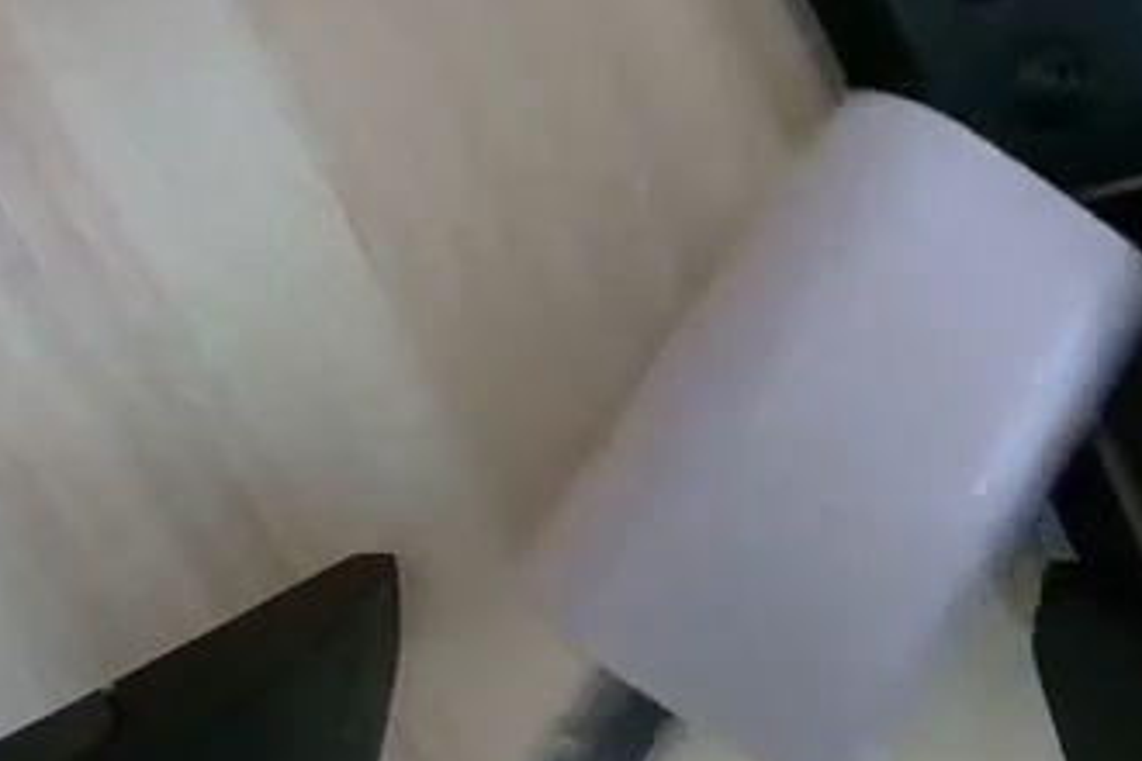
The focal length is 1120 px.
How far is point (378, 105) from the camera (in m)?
0.113
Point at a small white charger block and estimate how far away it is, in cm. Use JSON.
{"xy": [801, 503], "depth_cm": 9.1}
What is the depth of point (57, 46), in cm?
10.8
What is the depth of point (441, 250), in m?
0.115
